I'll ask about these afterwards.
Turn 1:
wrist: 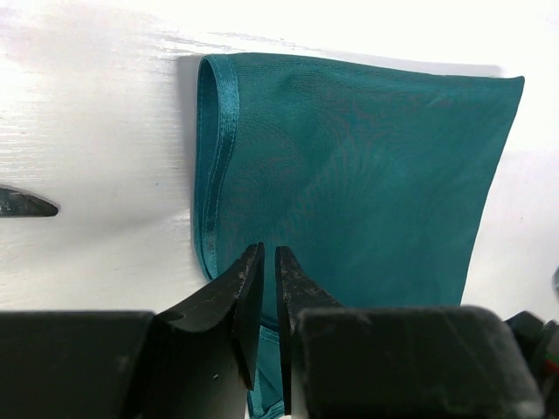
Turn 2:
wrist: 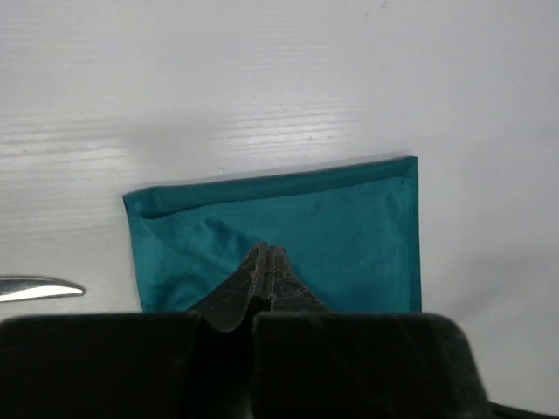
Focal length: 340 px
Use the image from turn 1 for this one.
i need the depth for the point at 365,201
22.8 centimeters
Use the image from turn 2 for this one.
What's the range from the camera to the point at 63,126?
21.4 centimeters
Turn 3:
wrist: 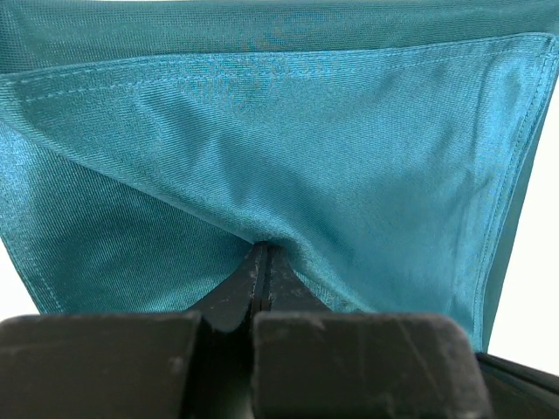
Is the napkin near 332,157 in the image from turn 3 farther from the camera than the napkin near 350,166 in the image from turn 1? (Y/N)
N
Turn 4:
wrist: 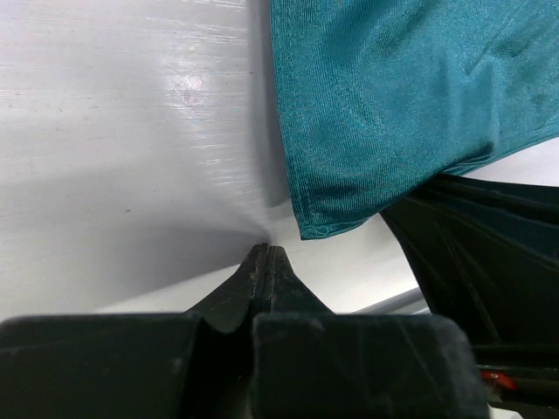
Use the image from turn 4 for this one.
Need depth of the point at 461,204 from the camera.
12.8 centimeters
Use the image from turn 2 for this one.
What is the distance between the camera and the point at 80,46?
21.0 centimeters
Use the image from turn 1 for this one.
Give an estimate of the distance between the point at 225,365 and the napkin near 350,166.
16.2 centimeters
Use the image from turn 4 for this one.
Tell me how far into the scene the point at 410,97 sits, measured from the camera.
14.0 centimeters
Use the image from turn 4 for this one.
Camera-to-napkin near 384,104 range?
13.5 centimeters
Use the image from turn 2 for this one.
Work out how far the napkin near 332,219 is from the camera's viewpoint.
29.2 centimeters
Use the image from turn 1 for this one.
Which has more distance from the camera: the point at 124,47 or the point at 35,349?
the point at 124,47
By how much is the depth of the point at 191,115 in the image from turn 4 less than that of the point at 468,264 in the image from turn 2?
25.7 centimeters
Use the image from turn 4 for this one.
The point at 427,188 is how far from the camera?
14.0 centimeters
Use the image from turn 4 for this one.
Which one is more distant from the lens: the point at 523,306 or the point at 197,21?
the point at 523,306
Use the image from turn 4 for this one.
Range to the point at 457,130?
15.9 centimeters
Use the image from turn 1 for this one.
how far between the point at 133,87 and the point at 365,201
15.3 centimeters
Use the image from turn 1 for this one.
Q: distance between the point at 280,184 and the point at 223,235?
4.1 centimeters
